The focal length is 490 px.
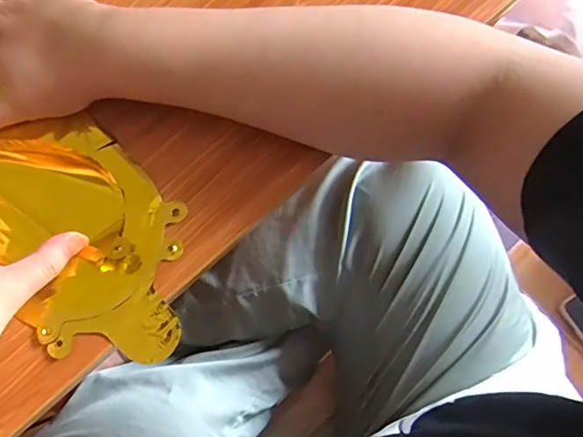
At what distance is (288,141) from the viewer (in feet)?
1.058

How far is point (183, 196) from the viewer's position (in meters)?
0.323

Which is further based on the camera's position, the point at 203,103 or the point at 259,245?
the point at 259,245

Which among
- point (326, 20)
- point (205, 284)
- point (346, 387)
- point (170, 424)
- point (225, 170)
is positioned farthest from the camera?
point (346, 387)

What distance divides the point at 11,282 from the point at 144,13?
180mm

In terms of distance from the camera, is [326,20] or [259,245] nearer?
[326,20]

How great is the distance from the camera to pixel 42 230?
30.6 centimetres

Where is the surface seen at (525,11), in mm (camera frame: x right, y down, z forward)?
(485, -435, 1123)

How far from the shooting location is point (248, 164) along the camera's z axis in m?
0.322

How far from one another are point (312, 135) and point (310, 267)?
21.3 cm

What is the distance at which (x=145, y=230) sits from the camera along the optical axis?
1.033 feet

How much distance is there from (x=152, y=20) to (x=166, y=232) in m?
0.131

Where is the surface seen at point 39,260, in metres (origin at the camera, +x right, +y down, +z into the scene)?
(-0.153, 0.026, 0.284)

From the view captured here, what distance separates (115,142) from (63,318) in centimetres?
12.2

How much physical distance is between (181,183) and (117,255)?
0.209 ft

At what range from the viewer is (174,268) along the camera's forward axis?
31.3 cm

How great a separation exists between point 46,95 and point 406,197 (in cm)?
33.5

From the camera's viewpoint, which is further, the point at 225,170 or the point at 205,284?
the point at 205,284

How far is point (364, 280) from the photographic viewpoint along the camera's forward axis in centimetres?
50.9

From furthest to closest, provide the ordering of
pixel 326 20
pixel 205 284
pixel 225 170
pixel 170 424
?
1. pixel 205 284
2. pixel 170 424
3. pixel 225 170
4. pixel 326 20

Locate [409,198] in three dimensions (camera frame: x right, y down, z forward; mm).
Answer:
(111, -19, 495)

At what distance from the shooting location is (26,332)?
0.953 feet

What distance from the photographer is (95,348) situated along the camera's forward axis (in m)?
0.294
